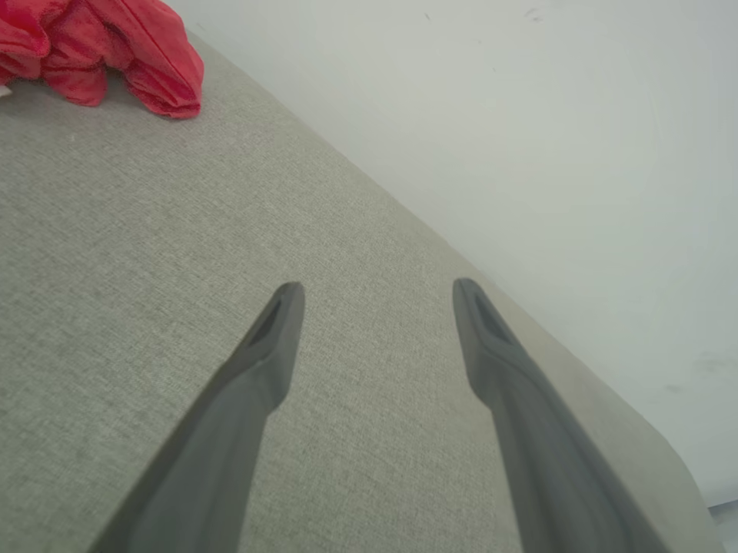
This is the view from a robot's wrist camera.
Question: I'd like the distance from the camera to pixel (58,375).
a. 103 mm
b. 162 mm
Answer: b

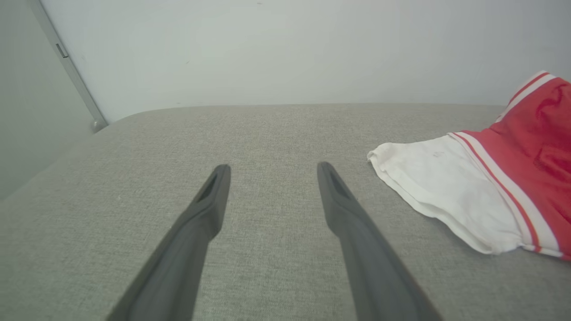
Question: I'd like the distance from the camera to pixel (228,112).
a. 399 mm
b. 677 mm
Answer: a

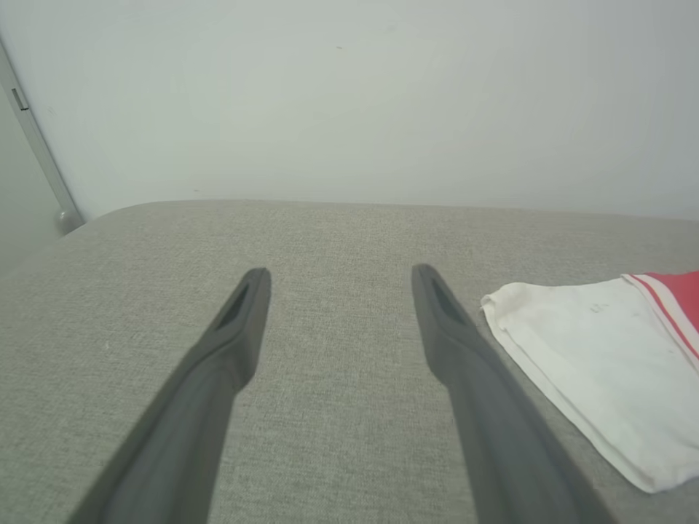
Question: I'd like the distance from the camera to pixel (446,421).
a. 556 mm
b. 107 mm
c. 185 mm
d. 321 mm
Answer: c

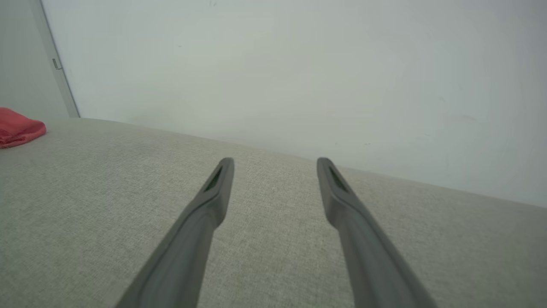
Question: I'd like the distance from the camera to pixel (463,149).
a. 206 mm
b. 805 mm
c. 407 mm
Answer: c

